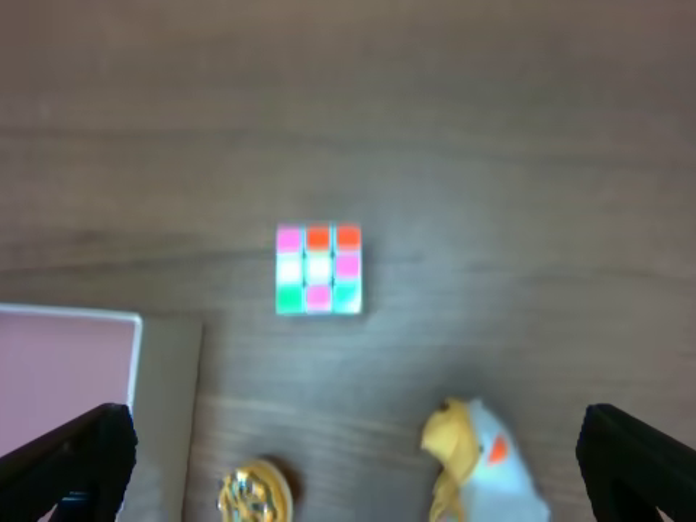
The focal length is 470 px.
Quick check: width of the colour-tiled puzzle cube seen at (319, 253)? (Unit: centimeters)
5.6 centimeters
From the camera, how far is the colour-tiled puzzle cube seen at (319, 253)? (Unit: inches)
12.0 inches
